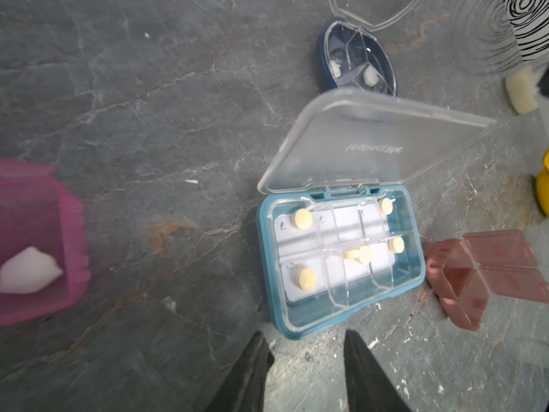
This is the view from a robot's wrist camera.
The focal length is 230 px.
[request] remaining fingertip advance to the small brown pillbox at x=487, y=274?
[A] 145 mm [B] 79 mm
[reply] [B]
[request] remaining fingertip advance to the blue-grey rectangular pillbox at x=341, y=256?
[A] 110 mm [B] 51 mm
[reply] [B]
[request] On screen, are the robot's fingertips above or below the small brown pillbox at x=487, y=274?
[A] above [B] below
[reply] [B]
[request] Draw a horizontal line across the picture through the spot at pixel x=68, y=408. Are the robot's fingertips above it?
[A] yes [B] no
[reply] [A]
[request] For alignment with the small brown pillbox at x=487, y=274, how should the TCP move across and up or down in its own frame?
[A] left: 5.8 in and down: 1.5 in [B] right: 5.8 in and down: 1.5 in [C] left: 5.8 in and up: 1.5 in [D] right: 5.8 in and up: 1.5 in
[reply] [B]
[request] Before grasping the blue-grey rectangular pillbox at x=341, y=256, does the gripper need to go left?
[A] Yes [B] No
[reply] [B]
